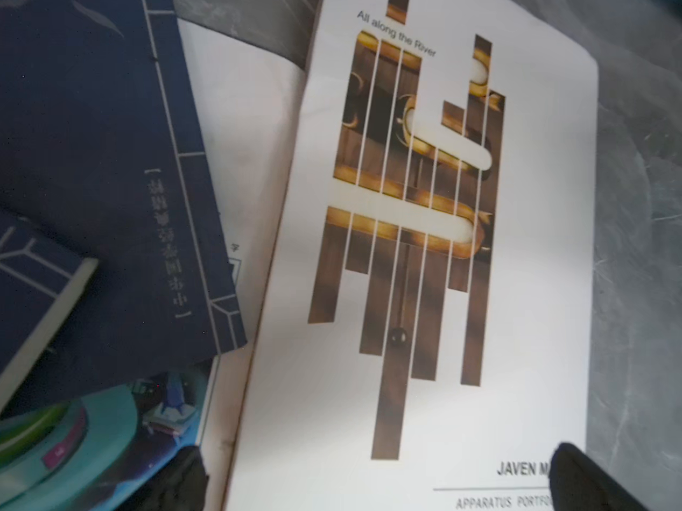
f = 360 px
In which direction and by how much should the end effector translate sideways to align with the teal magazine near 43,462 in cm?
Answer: Left by 11 centimetres
